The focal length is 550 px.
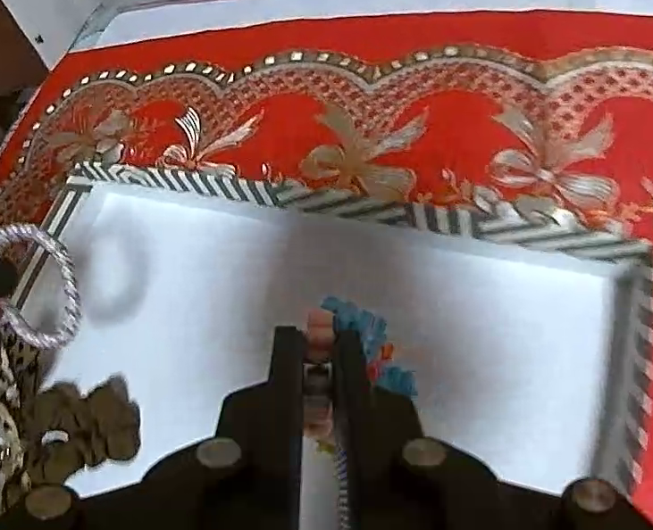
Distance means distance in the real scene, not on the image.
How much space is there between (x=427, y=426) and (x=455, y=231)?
0.285 feet

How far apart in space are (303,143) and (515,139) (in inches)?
4.95

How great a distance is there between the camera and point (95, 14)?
49.8 cm

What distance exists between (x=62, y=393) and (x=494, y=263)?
235 millimetres

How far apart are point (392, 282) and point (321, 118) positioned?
126 mm

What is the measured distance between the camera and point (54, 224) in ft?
1.03

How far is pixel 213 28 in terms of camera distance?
0.41 metres

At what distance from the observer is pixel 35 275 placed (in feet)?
1.01

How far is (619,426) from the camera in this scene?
0.19m

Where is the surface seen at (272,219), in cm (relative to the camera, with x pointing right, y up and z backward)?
(-2.9, 2.4, -29.2)

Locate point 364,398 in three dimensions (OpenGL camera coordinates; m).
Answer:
(0.007, -0.025, -0.102)

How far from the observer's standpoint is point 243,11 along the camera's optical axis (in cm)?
41.0

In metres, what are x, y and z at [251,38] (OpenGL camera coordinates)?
(-0.057, 0.171, -0.389)

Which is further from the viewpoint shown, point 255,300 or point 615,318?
point 255,300

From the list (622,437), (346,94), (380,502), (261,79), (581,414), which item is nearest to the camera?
(380,502)

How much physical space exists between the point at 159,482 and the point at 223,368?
0.19m

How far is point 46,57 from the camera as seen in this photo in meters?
0.82

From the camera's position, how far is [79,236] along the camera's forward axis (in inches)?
13.00

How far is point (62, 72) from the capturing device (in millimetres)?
460

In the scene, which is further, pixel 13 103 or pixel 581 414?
pixel 13 103

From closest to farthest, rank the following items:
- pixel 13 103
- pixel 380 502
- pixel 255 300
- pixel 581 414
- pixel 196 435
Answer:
pixel 380 502
pixel 581 414
pixel 196 435
pixel 255 300
pixel 13 103

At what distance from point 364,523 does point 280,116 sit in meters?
0.30

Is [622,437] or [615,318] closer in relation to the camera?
[622,437]
